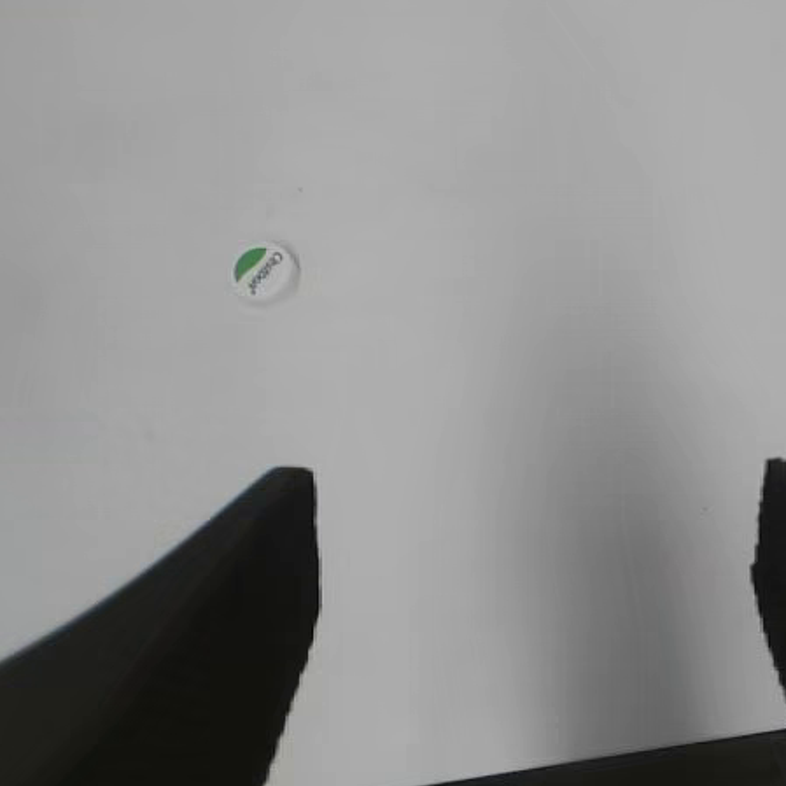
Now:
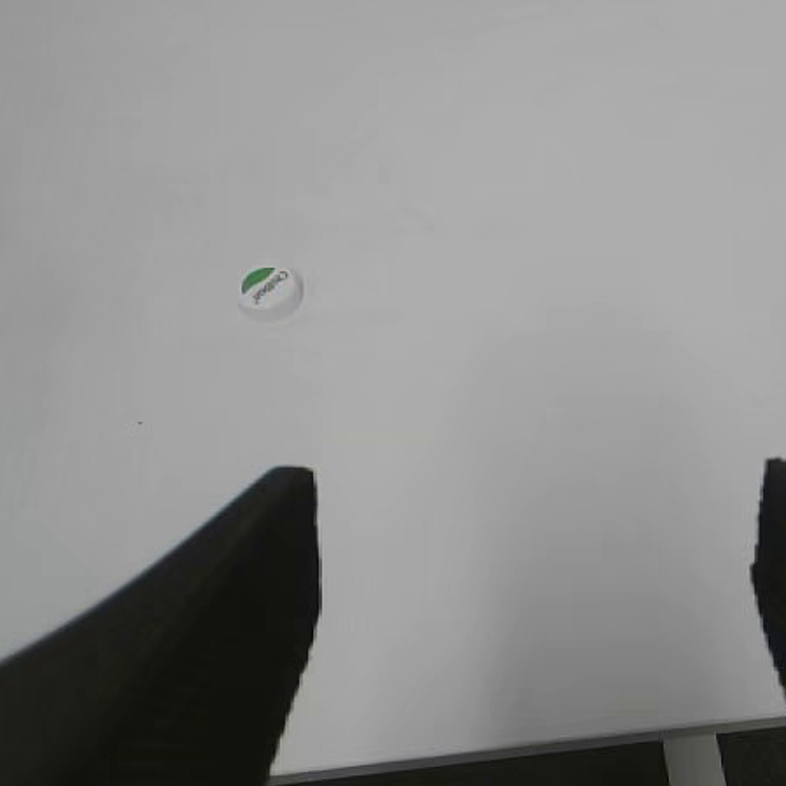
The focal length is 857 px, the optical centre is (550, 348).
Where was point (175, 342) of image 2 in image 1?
[170, 337]
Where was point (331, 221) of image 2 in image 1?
[320, 184]
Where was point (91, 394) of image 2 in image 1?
[92, 400]
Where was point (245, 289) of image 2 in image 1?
[238, 276]
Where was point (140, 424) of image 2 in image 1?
[147, 433]
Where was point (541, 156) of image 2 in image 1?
[545, 96]
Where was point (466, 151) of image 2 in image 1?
[462, 89]
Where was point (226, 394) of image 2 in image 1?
[231, 398]
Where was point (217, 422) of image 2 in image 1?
[225, 430]
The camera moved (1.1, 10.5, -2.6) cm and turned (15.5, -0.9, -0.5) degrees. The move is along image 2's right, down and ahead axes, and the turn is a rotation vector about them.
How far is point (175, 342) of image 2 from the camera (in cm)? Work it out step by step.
In image 1: (170, 337)
Lens distortion: small
Corrected for the turn = (170, 337) rotated by (-15.5, 0.9, 0.5) degrees = (173, 570)
Shift in y = 570 − 342 = 228 px
Pixels from centre = 570 − 348 = 222 px
Depth = (focal length × move down − pixels from centre × move ahead) ÷ shift = (857 × 10.5 − 222 × (-2.6)) ÷ 228 = (8998.5 − (-577.2)) ÷ 228 = 9575.7 ÷ 228 = 42.0 cm
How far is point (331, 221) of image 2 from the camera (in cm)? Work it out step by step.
In image 1: (320, 184)
Lens distortion: small
Corrected for the turn = (320, 184) rotated by (-15.5, 0.9, 0.5) degrees = (338, 416)
Shift in y = 416 − 221 = 195 px
Pixels from centre = 416 − 348 = 68 px
Depth = (focal length × move down − pixels from centre × move ahead) ÷ shift = (857 × 10.5 − 68 × (-2.6)) ÷ 195 = (8998.5 − (-176.8)) ÷ 195 = 9175.3 ÷ 195 = 47.1 cm
